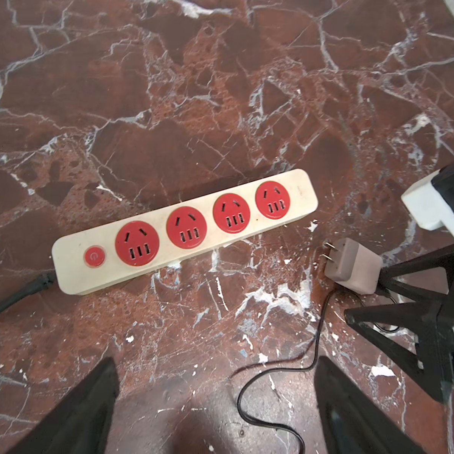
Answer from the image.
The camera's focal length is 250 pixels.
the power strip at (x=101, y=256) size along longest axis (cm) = 25
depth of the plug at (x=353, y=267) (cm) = 26
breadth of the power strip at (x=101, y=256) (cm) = 5
